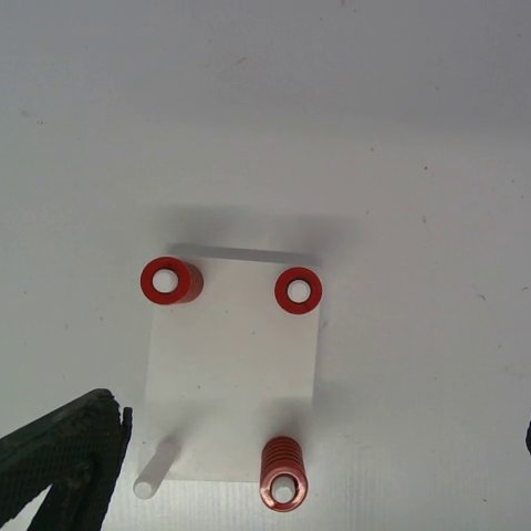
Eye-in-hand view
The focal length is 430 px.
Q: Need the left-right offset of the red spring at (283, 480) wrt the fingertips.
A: 0.023 metres left
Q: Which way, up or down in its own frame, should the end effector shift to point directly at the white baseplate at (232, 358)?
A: down
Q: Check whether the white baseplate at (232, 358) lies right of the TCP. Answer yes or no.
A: no
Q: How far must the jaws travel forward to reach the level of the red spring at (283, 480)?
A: approximately 0.104 metres
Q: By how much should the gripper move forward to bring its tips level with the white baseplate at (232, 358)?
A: approximately 0.181 metres
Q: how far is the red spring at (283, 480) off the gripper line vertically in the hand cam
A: 0.158 metres down
